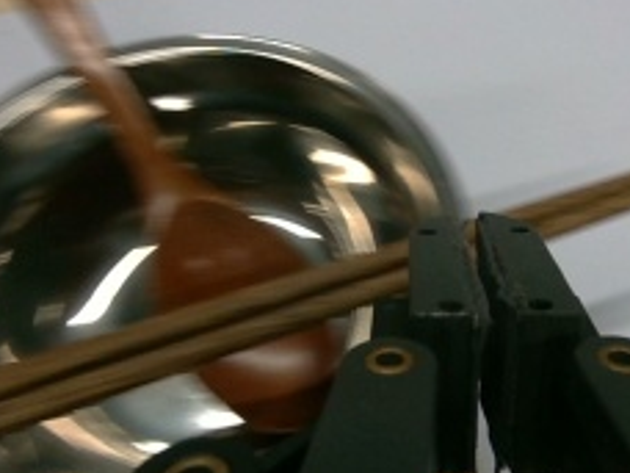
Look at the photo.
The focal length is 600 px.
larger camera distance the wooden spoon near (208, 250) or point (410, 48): point (410, 48)
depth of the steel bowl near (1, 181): 16.9 centimetres
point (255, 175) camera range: 18.9 centimetres
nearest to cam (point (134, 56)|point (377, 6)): point (134, 56)
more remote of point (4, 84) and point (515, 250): point (4, 84)
